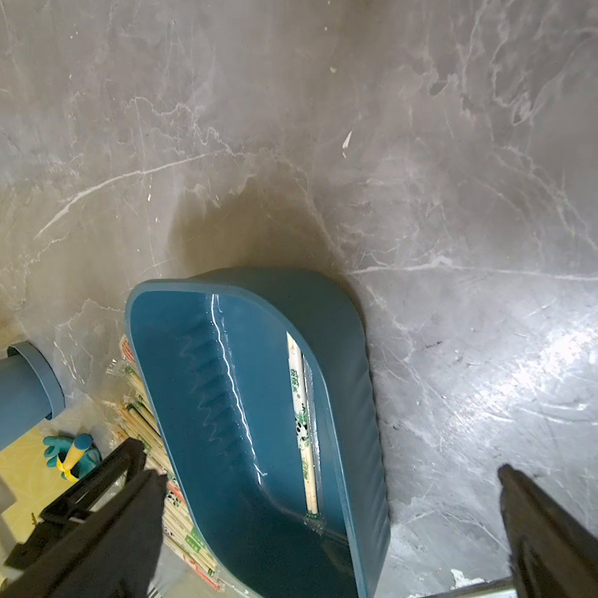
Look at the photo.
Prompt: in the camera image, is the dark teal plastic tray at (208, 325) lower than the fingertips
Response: no

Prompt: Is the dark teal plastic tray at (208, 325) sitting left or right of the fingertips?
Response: left

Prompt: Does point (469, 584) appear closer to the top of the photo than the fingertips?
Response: no

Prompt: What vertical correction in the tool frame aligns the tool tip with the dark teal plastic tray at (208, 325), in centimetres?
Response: 6 down

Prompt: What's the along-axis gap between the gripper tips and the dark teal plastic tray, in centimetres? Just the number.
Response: 18

